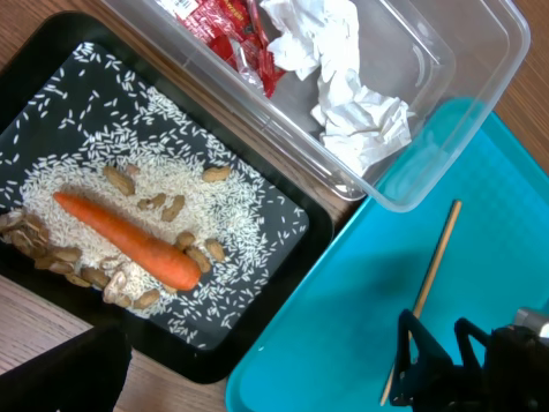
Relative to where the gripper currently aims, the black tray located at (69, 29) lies 7 in left and 3 in up.
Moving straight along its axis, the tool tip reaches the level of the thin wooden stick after 12 in.
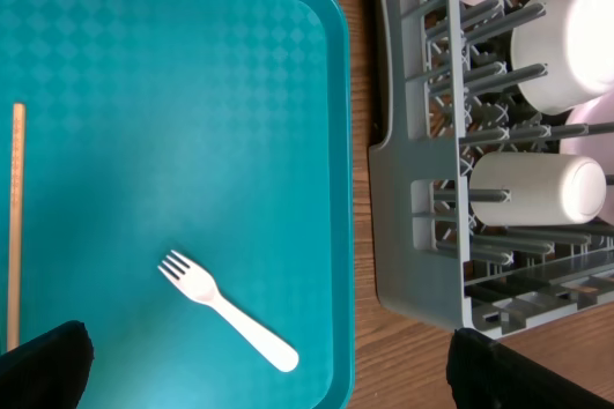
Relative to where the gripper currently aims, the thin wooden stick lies 7 in left and 1 in up.
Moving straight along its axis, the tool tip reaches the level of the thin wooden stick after 8 in.
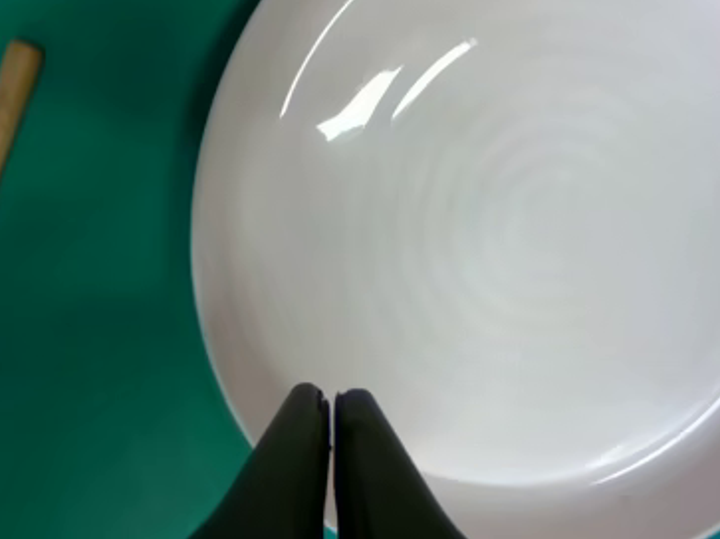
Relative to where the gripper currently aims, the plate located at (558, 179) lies 2 in right and 0 in up.
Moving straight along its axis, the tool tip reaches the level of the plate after 3 in.
